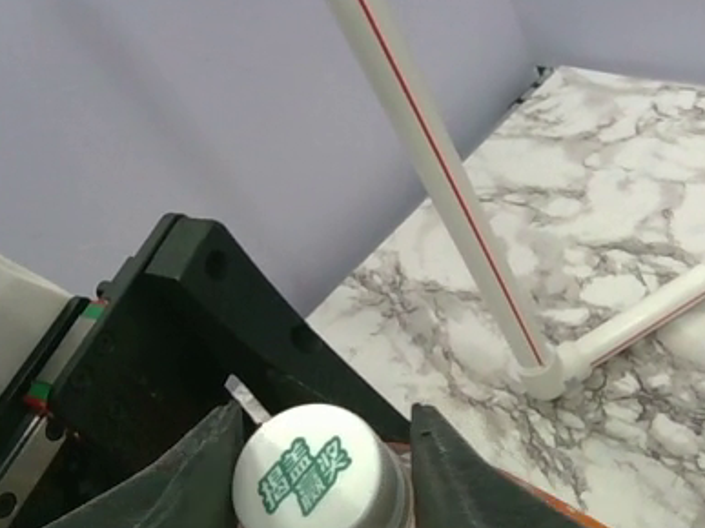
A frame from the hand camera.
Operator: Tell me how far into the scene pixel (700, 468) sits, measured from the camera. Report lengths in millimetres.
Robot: about 474 mm
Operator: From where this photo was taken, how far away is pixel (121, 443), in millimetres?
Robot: about 175 mm
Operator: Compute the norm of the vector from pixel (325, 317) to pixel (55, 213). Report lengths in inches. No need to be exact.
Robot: about 11 in
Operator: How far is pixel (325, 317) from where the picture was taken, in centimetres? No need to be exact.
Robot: about 76 cm
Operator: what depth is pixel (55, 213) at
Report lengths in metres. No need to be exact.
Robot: about 0.62 m
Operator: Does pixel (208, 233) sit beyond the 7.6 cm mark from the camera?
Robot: yes
